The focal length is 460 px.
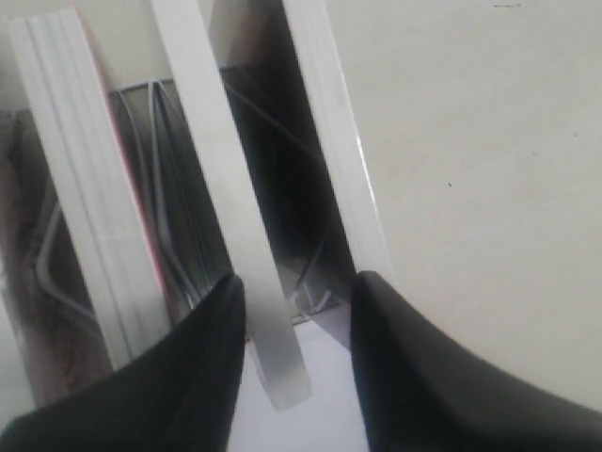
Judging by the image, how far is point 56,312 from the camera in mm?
146

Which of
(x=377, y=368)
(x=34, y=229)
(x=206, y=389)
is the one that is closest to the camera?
(x=206, y=389)

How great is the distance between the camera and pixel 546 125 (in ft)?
1.205

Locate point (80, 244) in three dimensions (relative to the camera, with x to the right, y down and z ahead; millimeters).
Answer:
(-54, 10, 114)

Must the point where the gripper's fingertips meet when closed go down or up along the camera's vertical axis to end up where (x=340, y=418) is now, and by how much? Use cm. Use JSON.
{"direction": "down", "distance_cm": 12.5}

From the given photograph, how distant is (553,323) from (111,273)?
0.364 m

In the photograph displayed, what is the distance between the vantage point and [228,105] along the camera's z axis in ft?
0.403

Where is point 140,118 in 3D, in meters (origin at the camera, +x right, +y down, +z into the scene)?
(-0.108, -0.059, 0.317)

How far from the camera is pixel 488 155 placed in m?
0.360

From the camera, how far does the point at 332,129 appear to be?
127 mm

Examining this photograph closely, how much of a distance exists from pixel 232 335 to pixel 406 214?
0.900ft

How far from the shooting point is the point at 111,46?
31.6 cm

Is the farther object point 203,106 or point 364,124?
point 364,124

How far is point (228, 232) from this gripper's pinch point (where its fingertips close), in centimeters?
3.2

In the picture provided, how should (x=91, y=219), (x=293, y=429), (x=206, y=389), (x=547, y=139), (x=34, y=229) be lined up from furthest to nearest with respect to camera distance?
(x=547, y=139) → (x=293, y=429) → (x=34, y=229) → (x=91, y=219) → (x=206, y=389)

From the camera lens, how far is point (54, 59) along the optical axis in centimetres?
11.3

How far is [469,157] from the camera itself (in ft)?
1.174

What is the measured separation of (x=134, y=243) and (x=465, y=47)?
1.049 ft

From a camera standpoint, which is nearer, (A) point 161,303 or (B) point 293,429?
(A) point 161,303

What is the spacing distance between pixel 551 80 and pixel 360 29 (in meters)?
0.158

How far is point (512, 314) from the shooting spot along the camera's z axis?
0.365 meters

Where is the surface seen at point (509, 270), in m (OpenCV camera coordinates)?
(0.164, 0.051, 0.364)

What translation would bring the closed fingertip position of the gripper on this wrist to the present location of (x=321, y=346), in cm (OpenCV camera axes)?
(1.4, 7.1, 21.9)

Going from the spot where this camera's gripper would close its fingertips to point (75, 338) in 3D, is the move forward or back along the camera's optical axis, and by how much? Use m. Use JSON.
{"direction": "forward", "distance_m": 0.037}

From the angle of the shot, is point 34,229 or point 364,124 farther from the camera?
point 364,124

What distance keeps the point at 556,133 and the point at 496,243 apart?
100 millimetres

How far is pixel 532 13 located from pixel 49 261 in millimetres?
378
